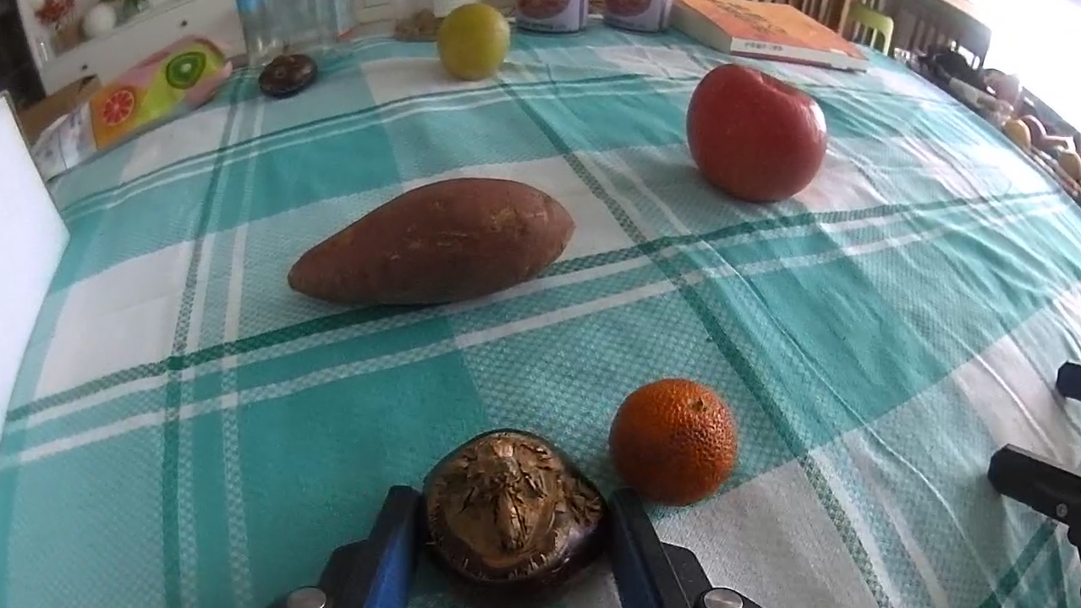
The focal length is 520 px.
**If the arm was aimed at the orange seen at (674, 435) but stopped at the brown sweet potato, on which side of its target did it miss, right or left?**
Left.

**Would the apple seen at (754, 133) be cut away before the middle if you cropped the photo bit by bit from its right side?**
Yes.

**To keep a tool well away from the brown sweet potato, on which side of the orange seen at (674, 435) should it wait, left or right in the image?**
Right.

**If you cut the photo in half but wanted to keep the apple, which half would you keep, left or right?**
Right.

